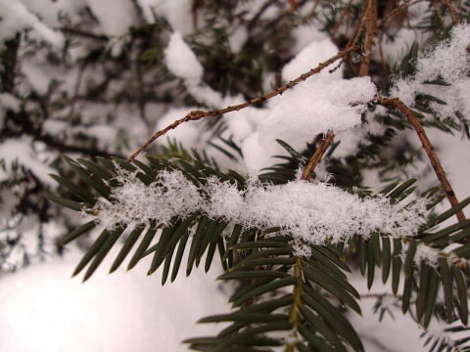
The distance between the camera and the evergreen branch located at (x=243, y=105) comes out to eighteen centimetres.
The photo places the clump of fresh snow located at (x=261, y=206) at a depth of eighteen centimetres.
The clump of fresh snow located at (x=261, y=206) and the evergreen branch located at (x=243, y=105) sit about four centimetres from each other.
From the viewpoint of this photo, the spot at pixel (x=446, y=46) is twenty-two centimetres away.
